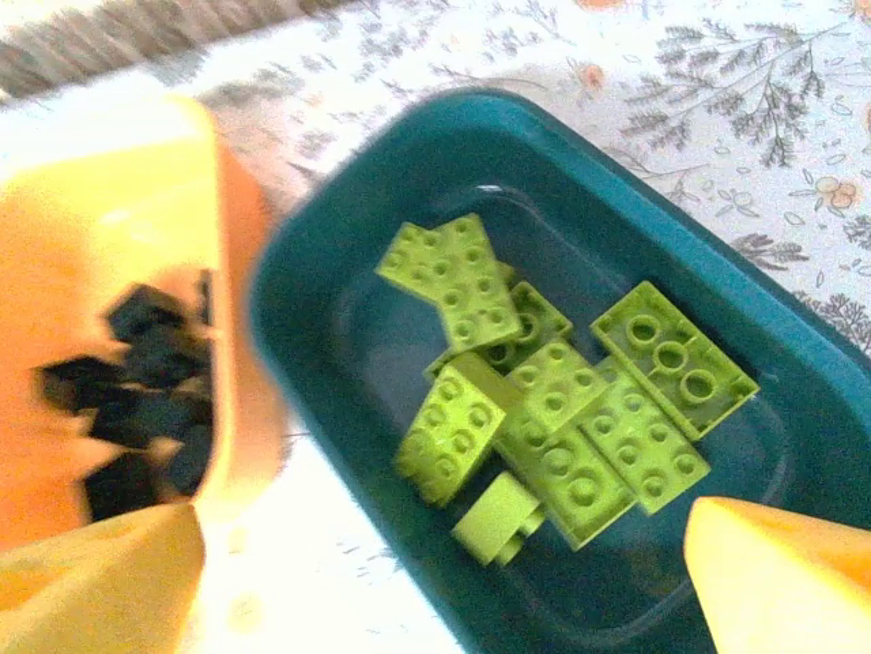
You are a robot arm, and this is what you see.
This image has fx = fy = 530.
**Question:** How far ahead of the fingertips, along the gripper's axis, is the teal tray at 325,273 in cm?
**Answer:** About 19.2 centimetres along the axis.

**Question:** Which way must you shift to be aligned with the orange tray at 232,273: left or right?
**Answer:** Left, no doubt.

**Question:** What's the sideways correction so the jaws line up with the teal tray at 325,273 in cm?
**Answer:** Roughly 5.8 centimetres left.

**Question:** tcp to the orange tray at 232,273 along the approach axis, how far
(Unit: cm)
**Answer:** 17.4 centimetres along the approach axis.

